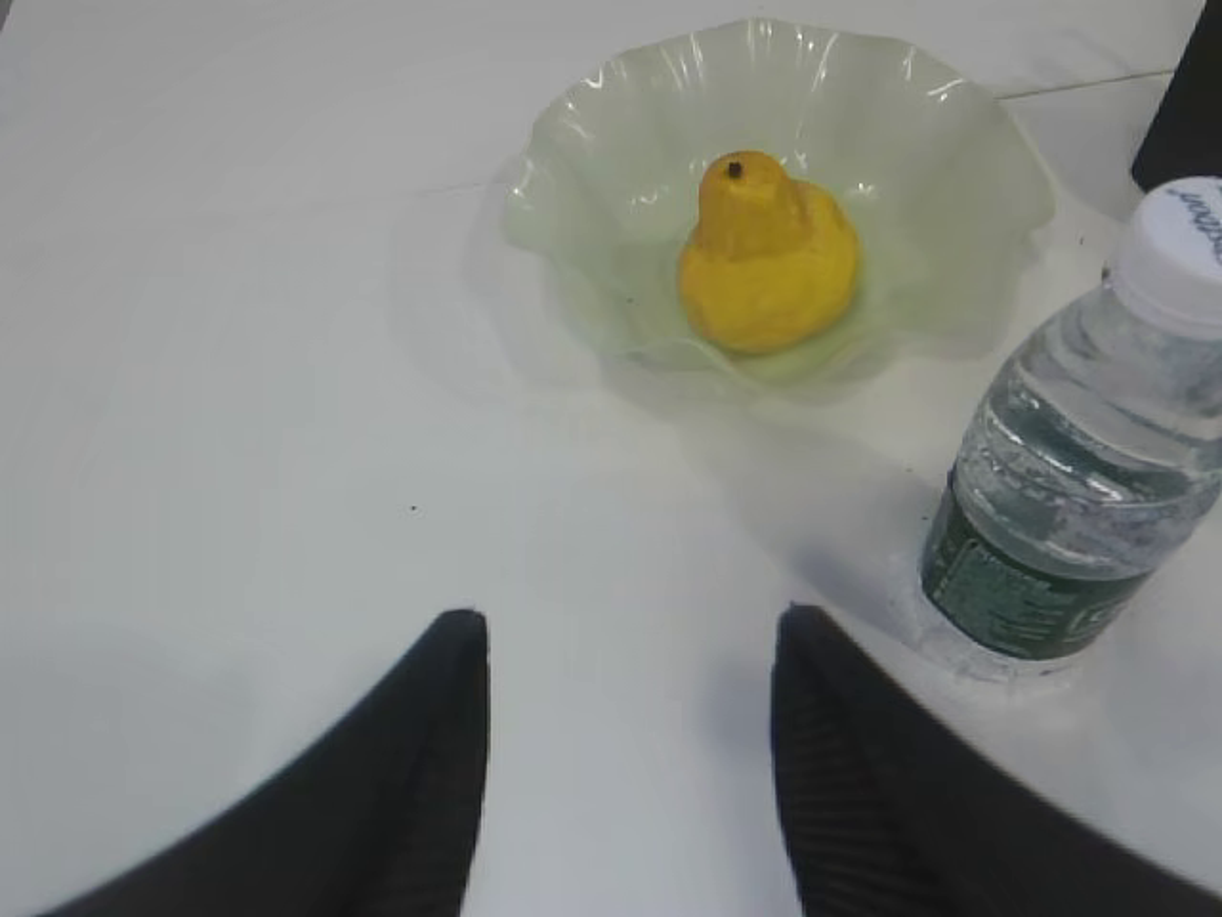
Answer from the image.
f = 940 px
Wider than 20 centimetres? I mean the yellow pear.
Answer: No
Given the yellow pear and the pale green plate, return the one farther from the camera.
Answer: The pale green plate
